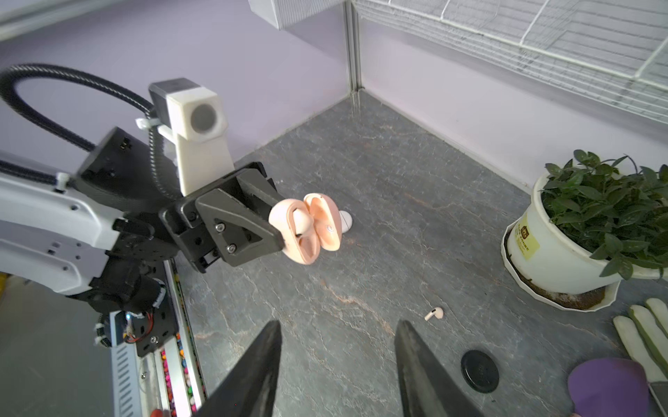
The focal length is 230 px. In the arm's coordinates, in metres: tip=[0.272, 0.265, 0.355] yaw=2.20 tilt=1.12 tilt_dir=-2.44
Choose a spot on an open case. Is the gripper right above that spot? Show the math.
Open case: at (312, 226)
Going straight down, the gripper lands at: (366, 376)
Gap right in the picture ≈ -0.024 m
Gap up in the picture ≈ 0.078 m
Picture right, in the arm's axes = (cos(yaw), sin(yaw)) = (cos(2.20), sin(2.20)) = (-0.589, 0.808)
Picture up, in the arm's axes = (-sin(yaw), cos(yaw)) = (-0.808, -0.589)
Move = gap right · picture right + gap up · picture up = -0.024 · (-0.589, 0.808) + 0.078 · (-0.808, -0.589) = (-0.049, -0.065) m
Goal = tip + move = (0.272, 0.265) + (-0.049, -0.065) = (0.223, 0.200) m
Length of the move = √((-0.049)² + (-0.065)²) = 0.081 m
Lined up (within 0.02 m)? 0.081 ≥ 0.02, so no
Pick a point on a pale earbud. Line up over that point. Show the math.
Pale earbud: at (435, 313)
Going straight down, the gripper lands at: (366, 376)
Gap right in the picture ≈ 0.123 m
Gap up in the picture ≈ 0.079 m
Picture right, in the arm's axes = (cos(yaw), sin(yaw)) = (cos(2.20), sin(2.20)) = (-0.589, 0.808)
Picture up, in the arm's axes = (-sin(yaw), cos(yaw)) = (-0.808, -0.589)
Move = gap right · picture right + gap up · picture up = 0.123 · (-0.589, 0.808) + 0.079 · (-0.808, -0.589) = (-0.136, 0.053) m
Goal = tip + move = (0.272, 0.265) + (-0.136, 0.053) = (0.136, 0.318) m
Length of the move = √((-0.136)² + 0.053²) = 0.146 m
Lined up before the move (within 0.02 m)? 0.146 ≥ 0.02, so no
